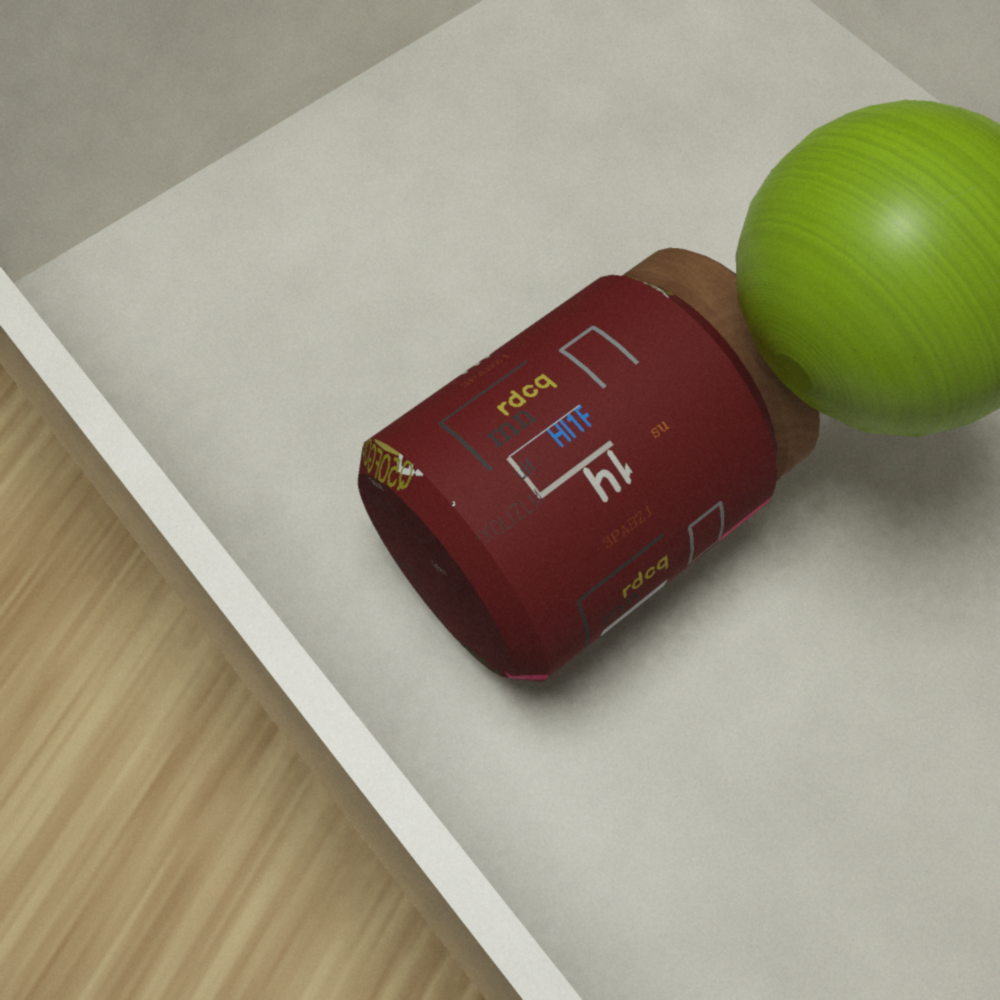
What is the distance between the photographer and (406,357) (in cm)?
38.8

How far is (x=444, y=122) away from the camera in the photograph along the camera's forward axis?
1.404ft

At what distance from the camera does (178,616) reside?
35.6cm

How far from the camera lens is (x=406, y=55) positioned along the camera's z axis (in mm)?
441

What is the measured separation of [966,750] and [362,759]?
187mm

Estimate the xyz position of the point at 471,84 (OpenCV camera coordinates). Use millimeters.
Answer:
(-10, -140, 435)

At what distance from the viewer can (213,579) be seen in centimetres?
23.0

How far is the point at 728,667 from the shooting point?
0.344 m

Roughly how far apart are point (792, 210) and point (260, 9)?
202 mm

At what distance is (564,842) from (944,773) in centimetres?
9.9

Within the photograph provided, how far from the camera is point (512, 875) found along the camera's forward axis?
0.321m

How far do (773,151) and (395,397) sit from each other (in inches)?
5.96

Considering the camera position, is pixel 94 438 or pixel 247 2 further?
pixel 247 2

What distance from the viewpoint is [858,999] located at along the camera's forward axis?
1.009 feet

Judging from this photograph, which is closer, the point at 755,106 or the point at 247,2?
the point at 247,2

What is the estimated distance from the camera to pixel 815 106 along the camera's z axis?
1.408 ft

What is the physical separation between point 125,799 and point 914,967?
0.201 meters

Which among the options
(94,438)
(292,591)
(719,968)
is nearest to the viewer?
(94,438)

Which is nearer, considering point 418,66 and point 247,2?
point 247,2

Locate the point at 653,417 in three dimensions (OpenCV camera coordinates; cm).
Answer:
(3.5, -1.9, 29.6)

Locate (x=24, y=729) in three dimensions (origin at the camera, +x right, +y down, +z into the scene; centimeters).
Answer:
(-12.6, 6.1, 34.2)

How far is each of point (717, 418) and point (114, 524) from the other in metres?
0.176

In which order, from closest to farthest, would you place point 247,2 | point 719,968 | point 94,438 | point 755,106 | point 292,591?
point 94,438 → point 719,968 → point 292,591 → point 247,2 → point 755,106
